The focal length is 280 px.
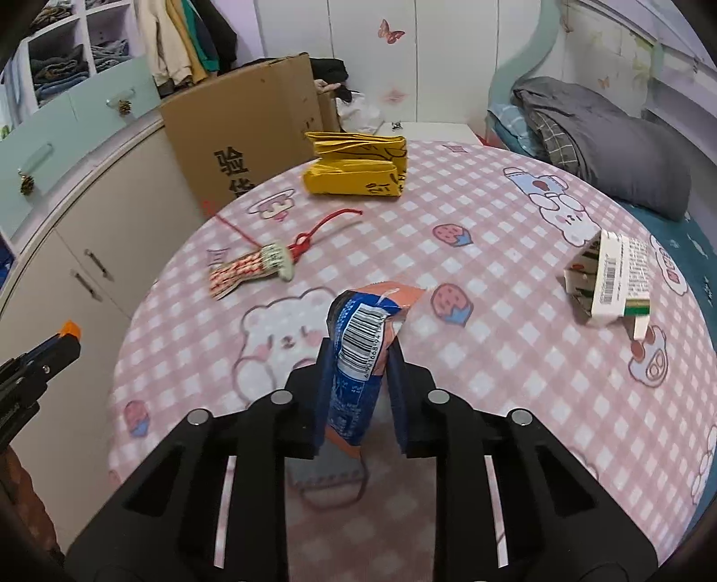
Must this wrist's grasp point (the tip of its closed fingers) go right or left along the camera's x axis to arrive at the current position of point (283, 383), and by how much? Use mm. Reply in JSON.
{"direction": "left", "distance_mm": 44}

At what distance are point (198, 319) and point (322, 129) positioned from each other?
0.988 meters

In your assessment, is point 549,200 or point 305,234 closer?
point 305,234

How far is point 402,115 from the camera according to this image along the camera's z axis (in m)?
1.246

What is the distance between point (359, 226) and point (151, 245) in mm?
823

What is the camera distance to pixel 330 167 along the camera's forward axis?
22.7 centimetres

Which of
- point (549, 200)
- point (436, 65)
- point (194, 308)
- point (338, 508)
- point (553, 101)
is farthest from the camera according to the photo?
point (436, 65)

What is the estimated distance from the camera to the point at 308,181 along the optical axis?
0.240 metres

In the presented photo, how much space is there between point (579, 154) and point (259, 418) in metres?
1.030

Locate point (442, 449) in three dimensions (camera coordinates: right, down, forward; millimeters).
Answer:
(22, 47, 61)

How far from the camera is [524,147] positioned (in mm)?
916

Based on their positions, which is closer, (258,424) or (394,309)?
(258,424)

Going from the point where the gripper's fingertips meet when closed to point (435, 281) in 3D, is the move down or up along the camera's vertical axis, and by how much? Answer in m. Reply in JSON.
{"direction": "up", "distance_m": 0.032}

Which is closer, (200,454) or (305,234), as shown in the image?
(200,454)

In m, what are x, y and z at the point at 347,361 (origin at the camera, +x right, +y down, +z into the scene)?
(-0.005, 0.036, 0.110)

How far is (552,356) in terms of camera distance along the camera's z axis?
5.24 inches

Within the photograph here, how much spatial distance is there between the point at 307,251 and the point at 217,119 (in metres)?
0.723

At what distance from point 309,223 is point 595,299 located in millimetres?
229

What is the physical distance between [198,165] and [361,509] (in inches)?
38.99

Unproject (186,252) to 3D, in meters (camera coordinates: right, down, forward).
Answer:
(-0.170, -0.022, 0.232)

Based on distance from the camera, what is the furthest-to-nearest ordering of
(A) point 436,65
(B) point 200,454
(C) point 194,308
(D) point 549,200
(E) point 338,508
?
(A) point 436,65 → (D) point 549,200 → (C) point 194,308 → (E) point 338,508 → (B) point 200,454

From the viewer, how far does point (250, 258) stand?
19.4 cm

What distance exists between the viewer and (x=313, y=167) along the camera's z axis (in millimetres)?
231

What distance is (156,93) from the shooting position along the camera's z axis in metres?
0.636

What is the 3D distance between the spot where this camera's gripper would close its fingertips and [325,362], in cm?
3.2

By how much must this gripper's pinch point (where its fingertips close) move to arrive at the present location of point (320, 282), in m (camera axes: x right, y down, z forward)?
(-0.029, -0.031, 0.061)

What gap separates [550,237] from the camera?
0.198m
